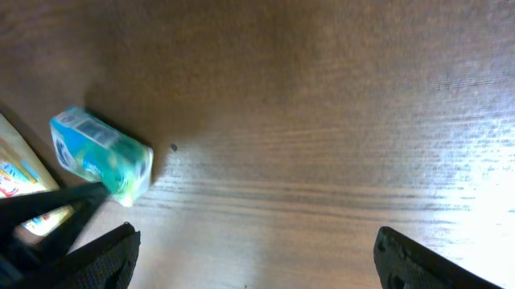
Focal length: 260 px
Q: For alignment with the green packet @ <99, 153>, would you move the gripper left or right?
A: The green packet @ <99, 153> is positioned to the gripper's left.
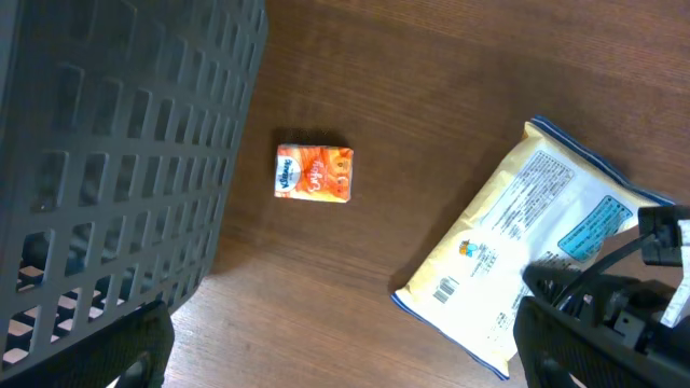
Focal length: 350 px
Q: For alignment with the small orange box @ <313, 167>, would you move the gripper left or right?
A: The small orange box @ <313, 167> is positioned to the gripper's left.
